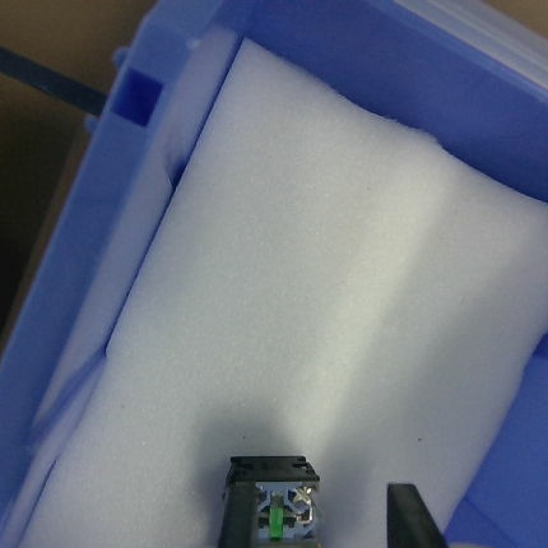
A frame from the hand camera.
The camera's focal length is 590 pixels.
Prompt: How distant is the white foam at 342,298 from the gripper fingertips?
Response: 11.1 centimeters

